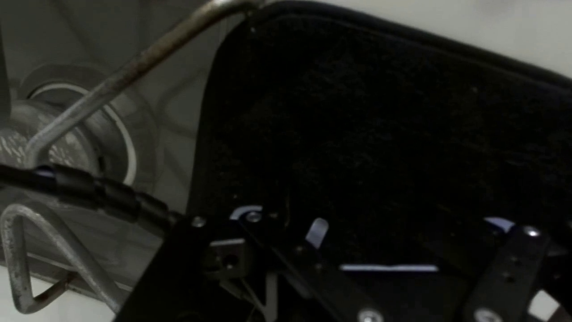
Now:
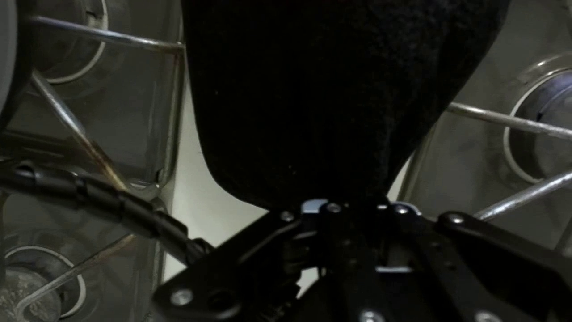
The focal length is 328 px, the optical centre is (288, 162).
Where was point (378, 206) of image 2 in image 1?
on the gripper
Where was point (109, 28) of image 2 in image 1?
out of view
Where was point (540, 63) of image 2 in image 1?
out of view
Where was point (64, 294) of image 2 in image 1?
[106, 161]
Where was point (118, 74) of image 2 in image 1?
out of view
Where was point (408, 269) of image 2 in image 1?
on the gripper
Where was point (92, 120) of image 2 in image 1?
out of view
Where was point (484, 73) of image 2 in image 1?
out of view
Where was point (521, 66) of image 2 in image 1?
out of view
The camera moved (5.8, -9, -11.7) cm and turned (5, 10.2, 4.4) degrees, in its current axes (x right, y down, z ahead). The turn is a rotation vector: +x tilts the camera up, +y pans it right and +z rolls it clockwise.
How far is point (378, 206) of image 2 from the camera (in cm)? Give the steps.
Same point in image 1: it moves with the camera, so can't triangulate
Depth by eye ~ 13.6 cm
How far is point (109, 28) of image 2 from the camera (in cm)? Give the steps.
Same point in image 1: out of view, so can't triangulate
Depth by eye ~ 23.1 cm
